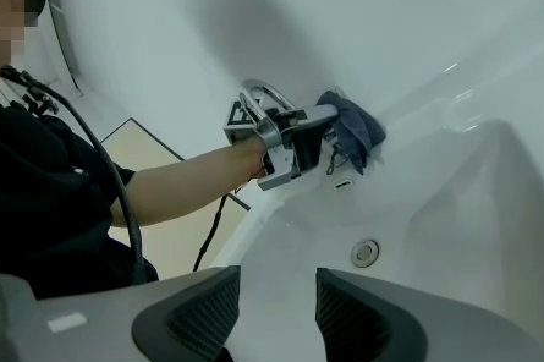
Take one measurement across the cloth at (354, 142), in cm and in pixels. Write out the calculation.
True size ~ 12.7 cm
Edges: (348, 100), (359, 172)
Apparent size = sqrt((359 - 348)**2 + (172 - 100)**2) = 73 px
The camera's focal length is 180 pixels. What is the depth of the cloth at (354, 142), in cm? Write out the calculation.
Depth = focal length * true size / apparent size = 180 * 12.7 / 73 = 31.3 cm
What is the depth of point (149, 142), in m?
1.050
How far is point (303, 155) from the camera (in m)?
0.327
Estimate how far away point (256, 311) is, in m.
0.422
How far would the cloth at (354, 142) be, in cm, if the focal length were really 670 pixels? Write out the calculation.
Depth = focal length * true size / apparent size = 670 * 12.7 / 73 = 116.6 cm
